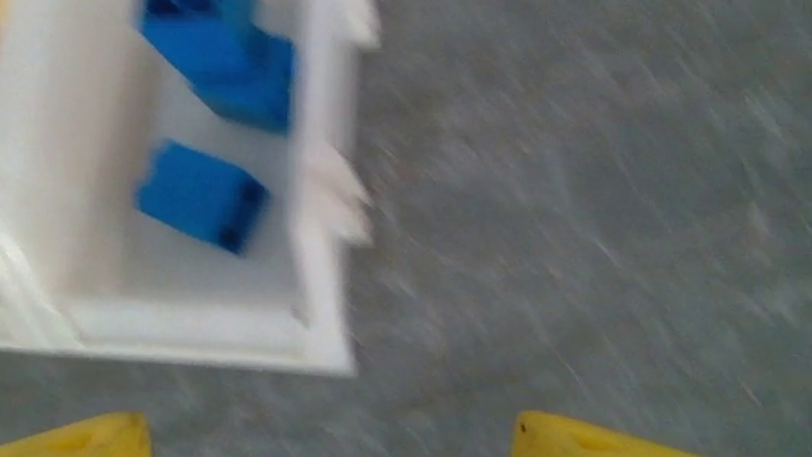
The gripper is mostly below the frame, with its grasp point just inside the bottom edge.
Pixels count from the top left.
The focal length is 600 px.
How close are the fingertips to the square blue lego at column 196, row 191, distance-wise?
0.157 m
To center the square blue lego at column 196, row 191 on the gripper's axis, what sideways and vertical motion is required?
0.053 m left, 0.021 m down
